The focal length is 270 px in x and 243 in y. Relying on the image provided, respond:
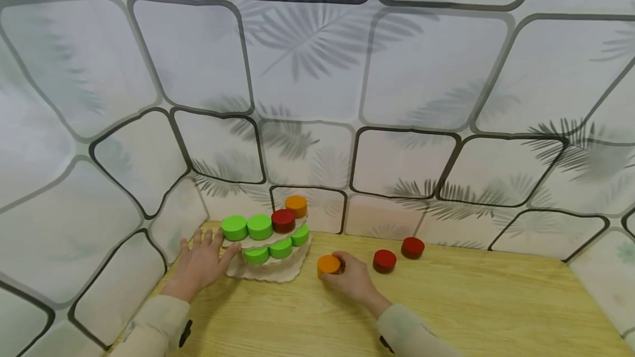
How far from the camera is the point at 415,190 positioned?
0.594 metres

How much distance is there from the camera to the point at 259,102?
499 mm

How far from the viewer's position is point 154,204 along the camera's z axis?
55.2 centimetres

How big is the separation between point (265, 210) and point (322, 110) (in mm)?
350

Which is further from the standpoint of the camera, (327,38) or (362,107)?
(362,107)

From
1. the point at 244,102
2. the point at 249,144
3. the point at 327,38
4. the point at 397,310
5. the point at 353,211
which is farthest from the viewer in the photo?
the point at 353,211

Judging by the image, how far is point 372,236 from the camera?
73.9 cm

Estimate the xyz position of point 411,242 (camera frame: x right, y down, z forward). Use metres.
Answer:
(0.240, 0.183, 0.683)

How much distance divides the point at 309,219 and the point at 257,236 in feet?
0.600

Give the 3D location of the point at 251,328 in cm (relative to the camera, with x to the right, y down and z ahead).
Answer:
(-13.1, 33.2, 53.7)

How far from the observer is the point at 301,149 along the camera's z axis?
0.566 metres

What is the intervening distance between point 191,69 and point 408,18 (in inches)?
14.28

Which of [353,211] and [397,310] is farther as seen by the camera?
[353,211]

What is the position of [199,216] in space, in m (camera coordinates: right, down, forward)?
(-0.322, 0.114, 0.738)

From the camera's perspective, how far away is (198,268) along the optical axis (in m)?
0.494

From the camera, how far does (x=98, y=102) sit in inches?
17.26

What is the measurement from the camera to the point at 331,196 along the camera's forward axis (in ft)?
2.182

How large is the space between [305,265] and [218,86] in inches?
18.48

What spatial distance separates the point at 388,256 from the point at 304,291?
0.215 metres

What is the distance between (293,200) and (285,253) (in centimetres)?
13.6

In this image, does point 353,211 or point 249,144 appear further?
point 353,211

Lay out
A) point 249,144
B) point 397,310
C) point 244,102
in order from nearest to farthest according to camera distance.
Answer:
1. point 397,310
2. point 244,102
3. point 249,144

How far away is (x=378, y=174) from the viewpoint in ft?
1.888
